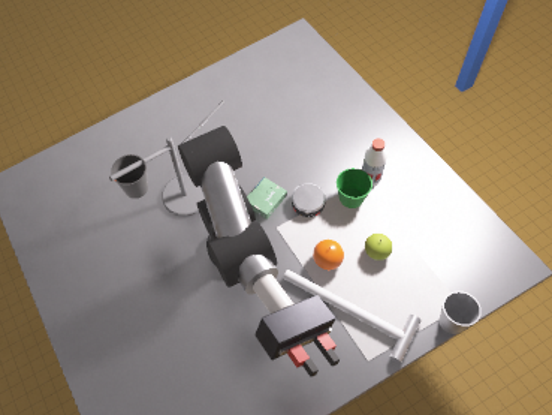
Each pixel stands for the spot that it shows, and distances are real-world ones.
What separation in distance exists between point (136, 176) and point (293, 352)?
0.60 meters

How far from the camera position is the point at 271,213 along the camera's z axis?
1.59 meters

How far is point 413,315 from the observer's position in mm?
1446

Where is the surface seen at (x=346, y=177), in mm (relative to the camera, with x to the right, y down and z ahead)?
(174, -78, 1588)

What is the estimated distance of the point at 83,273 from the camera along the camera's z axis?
1519 millimetres

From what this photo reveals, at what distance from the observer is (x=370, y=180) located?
5.099ft

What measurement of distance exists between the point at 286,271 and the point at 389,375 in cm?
31.6

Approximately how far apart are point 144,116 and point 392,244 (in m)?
0.79

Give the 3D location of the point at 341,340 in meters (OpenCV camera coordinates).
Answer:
(0.143, 0.301, 1.445)

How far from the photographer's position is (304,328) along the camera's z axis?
1072 mm

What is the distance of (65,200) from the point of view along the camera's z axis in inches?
63.79

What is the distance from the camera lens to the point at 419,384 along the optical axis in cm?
216.9

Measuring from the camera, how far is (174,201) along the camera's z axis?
1.60 meters

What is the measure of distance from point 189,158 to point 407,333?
0.64m

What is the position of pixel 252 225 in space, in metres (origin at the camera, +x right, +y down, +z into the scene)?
(-0.048, 0.034, 1.173)

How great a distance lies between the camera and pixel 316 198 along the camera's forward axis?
157.6cm
